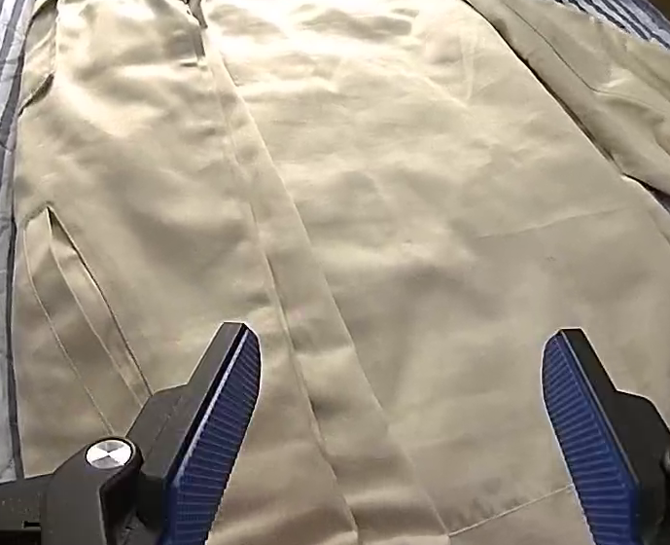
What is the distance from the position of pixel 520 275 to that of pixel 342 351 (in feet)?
0.429

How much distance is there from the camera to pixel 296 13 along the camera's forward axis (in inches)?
20.77

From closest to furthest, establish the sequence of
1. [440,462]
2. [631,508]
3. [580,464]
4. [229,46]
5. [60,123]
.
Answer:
[631,508]
[580,464]
[440,462]
[60,123]
[229,46]

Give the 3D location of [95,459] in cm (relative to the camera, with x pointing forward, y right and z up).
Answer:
(8.0, -3.5, -2.8)

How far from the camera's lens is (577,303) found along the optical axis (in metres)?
0.355

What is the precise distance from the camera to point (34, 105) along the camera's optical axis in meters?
0.377

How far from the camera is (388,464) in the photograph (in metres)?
0.282

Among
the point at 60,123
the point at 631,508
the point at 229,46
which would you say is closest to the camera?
the point at 631,508

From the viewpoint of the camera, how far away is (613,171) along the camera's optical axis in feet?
1.298

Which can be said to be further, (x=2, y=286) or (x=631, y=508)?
(x=2, y=286)

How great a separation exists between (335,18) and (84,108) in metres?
0.268

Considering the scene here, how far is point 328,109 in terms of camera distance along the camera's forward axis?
44.8 centimetres

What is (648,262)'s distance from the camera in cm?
36.3

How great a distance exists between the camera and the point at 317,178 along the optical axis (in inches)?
15.82

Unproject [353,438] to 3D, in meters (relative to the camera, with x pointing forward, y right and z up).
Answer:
(0.286, 0.008, -0.082)

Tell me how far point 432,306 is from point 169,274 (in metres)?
0.152

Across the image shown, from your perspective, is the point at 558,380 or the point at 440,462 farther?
the point at 440,462

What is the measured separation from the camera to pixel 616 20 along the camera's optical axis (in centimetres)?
60.4

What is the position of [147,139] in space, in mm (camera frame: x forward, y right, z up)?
(363, -122, 82)

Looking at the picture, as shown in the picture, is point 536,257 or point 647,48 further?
point 647,48

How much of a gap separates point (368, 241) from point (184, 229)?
114 mm

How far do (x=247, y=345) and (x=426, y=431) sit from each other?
207 mm

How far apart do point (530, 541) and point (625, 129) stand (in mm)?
365
